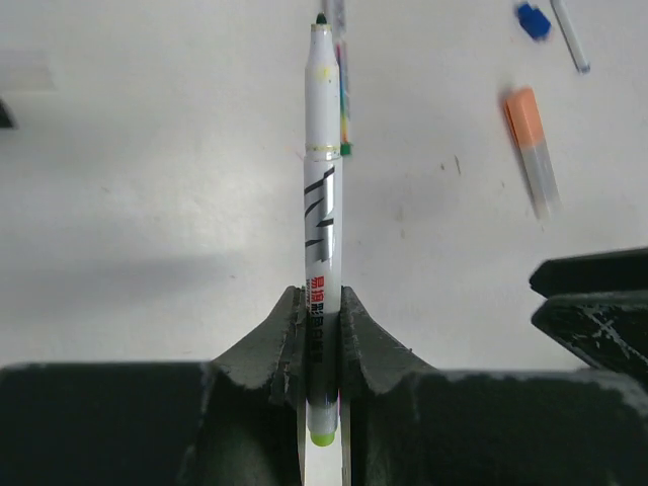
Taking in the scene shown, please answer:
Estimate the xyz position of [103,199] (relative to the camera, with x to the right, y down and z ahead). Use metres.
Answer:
(-0.102, -0.022, 0.183)

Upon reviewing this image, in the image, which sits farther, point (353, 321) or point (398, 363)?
point (353, 321)

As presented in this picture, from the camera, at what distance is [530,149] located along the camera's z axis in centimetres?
32.2

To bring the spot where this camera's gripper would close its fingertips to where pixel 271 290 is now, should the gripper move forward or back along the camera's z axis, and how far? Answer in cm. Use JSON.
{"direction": "forward", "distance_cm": 8.1}

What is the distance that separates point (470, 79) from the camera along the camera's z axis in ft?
0.973

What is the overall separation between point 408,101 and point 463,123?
0.056m

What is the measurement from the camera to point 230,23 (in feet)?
0.668

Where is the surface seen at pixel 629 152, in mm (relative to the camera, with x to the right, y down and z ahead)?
(336, -104, 433)

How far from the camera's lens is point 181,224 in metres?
0.202

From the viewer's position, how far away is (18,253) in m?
0.168

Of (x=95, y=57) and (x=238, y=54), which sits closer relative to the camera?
(x=95, y=57)

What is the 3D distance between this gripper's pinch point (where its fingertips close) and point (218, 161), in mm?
103

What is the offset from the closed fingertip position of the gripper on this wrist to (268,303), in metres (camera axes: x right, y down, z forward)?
(-0.032, 0.015, 0.081)

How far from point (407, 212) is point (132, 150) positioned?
17.6 cm

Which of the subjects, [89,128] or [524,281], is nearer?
[89,128]

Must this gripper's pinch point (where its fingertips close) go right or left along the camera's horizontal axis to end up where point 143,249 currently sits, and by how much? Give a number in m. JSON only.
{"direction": "left", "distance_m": 0.089}

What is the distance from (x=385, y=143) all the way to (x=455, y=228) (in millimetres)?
91

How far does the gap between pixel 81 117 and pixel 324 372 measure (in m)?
0.156

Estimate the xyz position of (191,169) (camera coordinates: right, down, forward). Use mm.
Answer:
(-67, -39, 202)

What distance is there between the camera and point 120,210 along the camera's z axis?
187 millimetres

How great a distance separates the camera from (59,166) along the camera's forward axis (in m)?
0.173

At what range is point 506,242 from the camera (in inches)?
13.29

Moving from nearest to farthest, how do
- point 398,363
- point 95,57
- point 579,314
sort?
1. point 398,363
2. point 579,314
3. point 95,57

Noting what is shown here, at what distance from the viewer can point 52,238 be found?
17.4 cm

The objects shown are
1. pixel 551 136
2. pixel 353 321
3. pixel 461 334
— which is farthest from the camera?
pixel 551 136

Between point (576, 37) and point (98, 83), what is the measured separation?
38.7 centimetres

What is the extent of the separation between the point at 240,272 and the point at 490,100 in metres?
0.237
